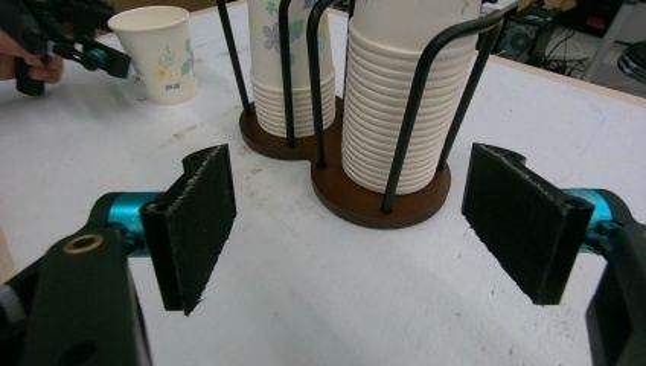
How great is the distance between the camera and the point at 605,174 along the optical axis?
10.39 inches

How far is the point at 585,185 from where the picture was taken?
0.839 feet

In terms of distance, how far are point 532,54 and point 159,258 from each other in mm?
1832

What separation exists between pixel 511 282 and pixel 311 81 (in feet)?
0.565

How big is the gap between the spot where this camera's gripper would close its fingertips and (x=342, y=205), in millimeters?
118

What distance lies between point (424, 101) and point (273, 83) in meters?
0.121

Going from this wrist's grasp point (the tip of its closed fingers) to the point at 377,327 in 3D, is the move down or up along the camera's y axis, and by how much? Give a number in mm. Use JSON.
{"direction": "down", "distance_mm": 72}

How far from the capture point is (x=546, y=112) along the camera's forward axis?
33.3 cm

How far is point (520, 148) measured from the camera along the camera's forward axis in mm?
290

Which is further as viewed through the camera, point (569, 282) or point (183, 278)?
point (569, 282)

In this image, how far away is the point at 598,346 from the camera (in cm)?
6.6

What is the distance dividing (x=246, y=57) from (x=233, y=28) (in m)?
0.117

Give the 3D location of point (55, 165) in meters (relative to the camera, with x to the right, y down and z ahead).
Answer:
(-0.228, -0.015, 0.281)

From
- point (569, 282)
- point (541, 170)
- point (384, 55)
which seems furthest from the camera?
point (541, 170)

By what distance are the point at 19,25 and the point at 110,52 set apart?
65 mm

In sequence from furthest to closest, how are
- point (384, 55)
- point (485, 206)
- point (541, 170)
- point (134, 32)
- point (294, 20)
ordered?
point (134, 32)
point (541, 170)
point (294, 20)
point (384, 55)
point (485, 206)

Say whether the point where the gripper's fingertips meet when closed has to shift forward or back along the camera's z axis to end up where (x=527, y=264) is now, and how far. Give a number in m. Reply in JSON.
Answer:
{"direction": "back", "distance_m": 0.031}

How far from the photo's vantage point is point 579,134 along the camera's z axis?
11.96 inches

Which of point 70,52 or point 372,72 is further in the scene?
point 70,52

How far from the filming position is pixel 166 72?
330 mm

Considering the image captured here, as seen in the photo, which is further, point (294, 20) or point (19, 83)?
point (19, 83)

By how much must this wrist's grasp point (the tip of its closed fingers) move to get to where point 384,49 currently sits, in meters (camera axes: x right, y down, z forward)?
(0.023, -0.074, 0.056)

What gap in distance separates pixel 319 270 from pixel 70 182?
218 mm

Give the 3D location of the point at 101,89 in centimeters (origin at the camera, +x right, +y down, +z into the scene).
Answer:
(-25.6, -10.8, 38.1)

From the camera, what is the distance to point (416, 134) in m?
0.201

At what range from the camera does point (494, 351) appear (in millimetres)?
169

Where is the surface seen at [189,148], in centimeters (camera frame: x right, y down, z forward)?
(-11.9, -3.0, 29.6)
